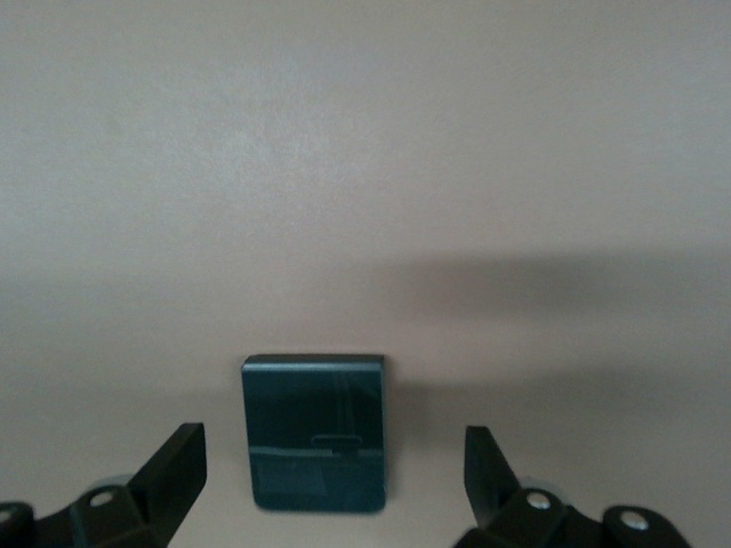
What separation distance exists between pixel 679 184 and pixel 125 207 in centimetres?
27.6

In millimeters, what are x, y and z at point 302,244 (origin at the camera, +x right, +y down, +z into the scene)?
(-34, -16, 226)

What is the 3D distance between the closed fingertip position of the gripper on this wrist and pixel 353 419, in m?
0.06

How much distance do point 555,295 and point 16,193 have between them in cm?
28.8

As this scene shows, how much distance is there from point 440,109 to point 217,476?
232 mm

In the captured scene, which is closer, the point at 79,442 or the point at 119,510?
the point at 119,510

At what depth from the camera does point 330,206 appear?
0.22 meters

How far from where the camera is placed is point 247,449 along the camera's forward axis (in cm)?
24.7

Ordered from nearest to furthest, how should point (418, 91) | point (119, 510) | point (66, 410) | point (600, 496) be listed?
point (119, 510) < point (418, 91) < point (600, 496) < point (66, 410)

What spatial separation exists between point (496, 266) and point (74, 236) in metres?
0.22

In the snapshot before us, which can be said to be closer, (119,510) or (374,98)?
(119,510)

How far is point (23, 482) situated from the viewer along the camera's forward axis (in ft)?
0.86

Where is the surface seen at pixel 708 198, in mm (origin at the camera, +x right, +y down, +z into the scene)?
(160, -36, 205)

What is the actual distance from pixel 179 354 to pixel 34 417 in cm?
10.1

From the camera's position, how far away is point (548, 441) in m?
0.23

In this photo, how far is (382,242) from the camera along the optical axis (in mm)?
223

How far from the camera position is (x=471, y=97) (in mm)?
208

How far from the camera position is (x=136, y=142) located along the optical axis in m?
0.23

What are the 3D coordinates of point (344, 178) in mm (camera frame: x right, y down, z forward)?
(-12, -48, 219)

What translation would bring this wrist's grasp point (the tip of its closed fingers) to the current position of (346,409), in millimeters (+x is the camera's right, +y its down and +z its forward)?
(0, 7, 58)

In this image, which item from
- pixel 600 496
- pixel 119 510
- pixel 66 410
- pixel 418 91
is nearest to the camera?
pixel 119 510

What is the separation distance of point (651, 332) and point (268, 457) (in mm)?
203

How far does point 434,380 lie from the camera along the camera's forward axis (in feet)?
0.76

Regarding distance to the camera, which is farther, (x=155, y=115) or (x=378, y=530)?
(x=378, y=530)

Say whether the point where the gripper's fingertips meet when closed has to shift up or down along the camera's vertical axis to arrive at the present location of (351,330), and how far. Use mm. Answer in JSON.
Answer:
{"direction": "up", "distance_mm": 31}

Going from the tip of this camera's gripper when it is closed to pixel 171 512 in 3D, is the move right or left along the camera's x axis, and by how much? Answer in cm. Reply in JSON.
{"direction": "left", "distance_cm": 4.5}

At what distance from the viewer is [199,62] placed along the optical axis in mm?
217
